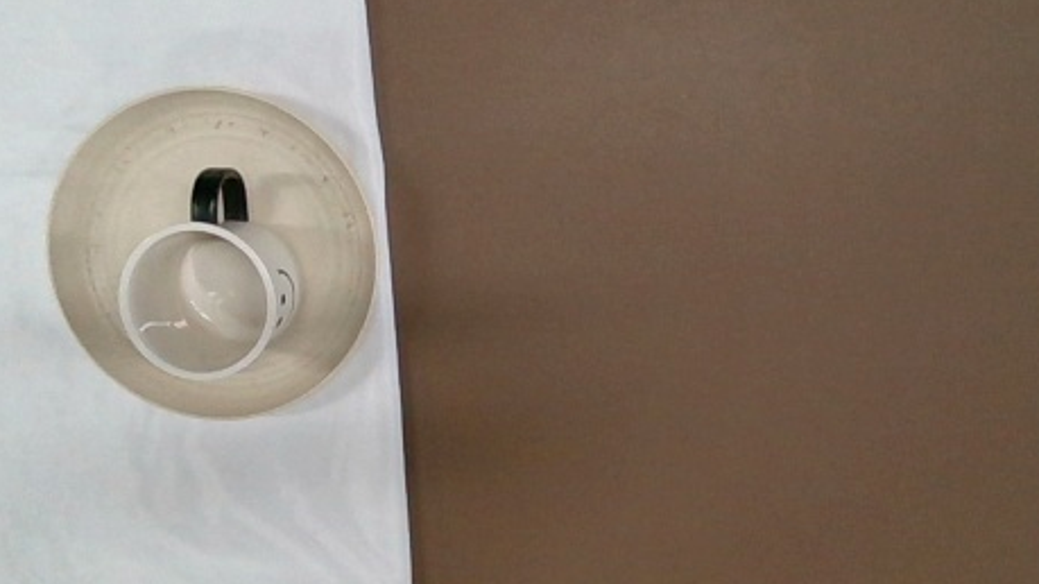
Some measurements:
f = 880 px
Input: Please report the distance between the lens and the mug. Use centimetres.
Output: 61.4
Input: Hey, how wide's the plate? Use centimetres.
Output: 22.2
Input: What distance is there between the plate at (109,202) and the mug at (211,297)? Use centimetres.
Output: 9.3
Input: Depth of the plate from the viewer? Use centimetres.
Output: 59.9
